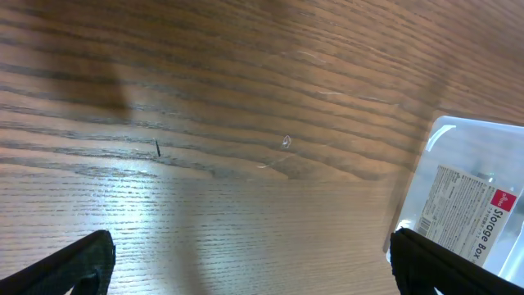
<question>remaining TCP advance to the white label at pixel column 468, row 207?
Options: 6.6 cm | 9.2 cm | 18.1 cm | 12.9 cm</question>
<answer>9.2 cm</answer>
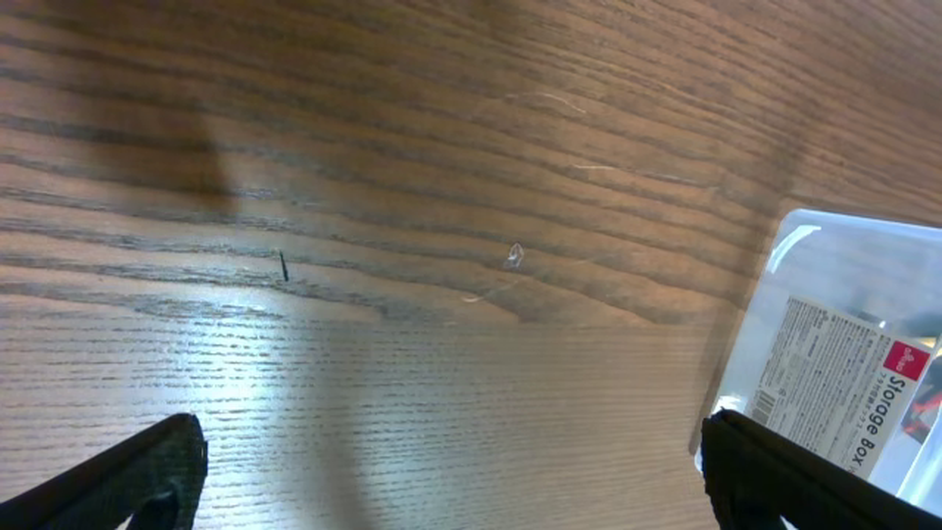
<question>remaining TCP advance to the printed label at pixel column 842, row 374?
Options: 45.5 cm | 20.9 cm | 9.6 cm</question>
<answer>9.6 cm</answer>
